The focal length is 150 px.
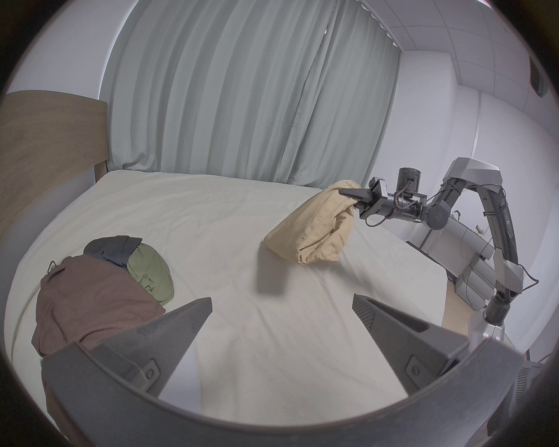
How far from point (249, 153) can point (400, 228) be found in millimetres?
2084

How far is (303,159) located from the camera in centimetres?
139.3

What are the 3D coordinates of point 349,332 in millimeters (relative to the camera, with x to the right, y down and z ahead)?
(157, 242, 272)

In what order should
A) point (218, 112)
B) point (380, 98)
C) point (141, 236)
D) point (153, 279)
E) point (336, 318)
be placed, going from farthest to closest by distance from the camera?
point (380, 98) > point (218, 112) > point (141, 236) > point (336, 318) > point (153, 279)

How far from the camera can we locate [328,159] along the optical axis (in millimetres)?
1487

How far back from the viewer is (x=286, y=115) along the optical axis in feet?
3.66

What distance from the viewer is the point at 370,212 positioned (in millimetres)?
312

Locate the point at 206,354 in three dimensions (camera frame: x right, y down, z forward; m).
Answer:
(-0.117, 0.210, 0.180)

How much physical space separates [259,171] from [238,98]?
62.5cm

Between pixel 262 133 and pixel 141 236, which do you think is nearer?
pixel 141 236

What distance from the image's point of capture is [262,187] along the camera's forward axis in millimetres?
1104

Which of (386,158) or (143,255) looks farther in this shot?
(386,158)

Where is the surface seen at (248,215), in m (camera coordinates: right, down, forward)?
(-0.129, -0.034, 0.633)

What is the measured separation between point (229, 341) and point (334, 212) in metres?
0.30

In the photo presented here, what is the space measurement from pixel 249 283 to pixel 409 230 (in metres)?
2.48

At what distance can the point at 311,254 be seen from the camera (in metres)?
0.26

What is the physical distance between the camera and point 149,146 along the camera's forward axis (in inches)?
30.00

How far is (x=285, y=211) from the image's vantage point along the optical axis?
0.78 metres

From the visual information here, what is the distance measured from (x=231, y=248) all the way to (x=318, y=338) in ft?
1.04

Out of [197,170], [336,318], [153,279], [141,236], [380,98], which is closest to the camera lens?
[153,279]

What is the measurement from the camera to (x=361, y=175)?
184.6 centimetres

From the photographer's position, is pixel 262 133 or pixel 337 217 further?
pixel 262 133

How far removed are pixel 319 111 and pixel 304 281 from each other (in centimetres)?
144.7
